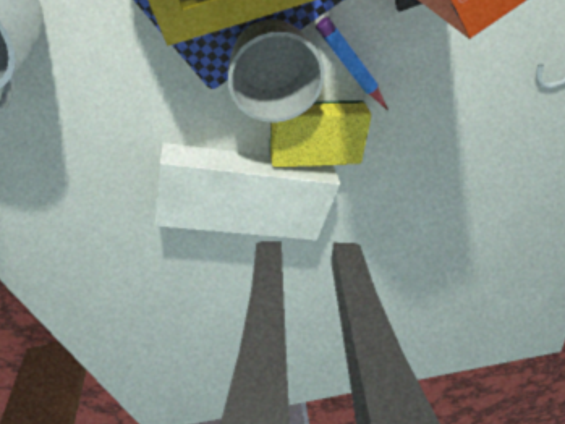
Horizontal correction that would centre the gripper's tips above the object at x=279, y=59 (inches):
4.7
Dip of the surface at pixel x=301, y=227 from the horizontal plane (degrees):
0
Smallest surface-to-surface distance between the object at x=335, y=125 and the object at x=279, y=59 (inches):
0.3
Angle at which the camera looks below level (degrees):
47
